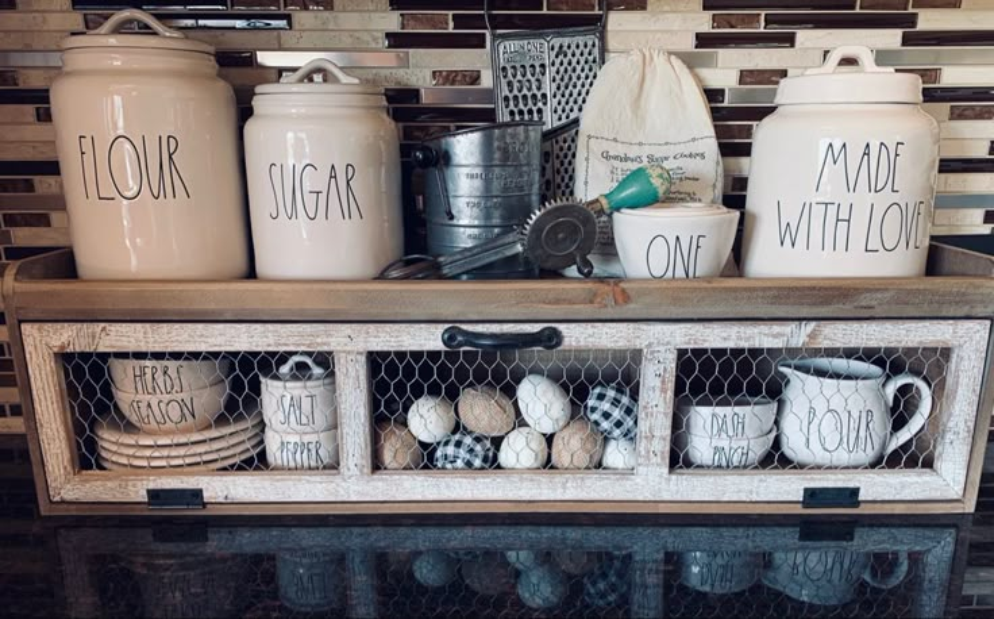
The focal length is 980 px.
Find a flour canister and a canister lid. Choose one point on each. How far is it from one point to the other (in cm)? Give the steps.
Flour canister: pixel (149, 156), depth ~ 98.8 cm
Canister lid: pixel (135, 39), depth ~ 97.5 cm
Offset across the image ~ 11.4 cm
Depth offset = 98.8 - 97.5 = 1.3 cm
Total distance = sqrt(offset across the image**2 + depth offset**2) = sqrt(11.4**2 + 1.3**2) = 11.5 cm
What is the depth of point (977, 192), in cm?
123.7
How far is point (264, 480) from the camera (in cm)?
100.3
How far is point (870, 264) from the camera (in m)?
1.00
